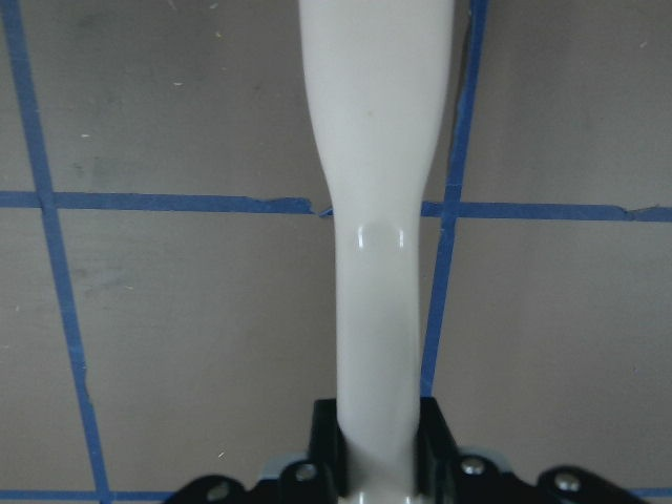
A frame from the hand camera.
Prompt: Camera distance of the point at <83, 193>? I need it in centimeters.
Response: 28.0 centimeters

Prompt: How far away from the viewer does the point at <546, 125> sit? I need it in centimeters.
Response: 27.0 centimeters

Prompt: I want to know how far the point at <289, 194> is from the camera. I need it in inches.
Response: 11.2 inches

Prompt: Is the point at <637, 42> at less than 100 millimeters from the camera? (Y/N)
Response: N

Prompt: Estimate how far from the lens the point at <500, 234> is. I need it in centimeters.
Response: 29.6 centimeters

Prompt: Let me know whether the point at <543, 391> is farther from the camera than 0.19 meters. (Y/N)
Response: Y

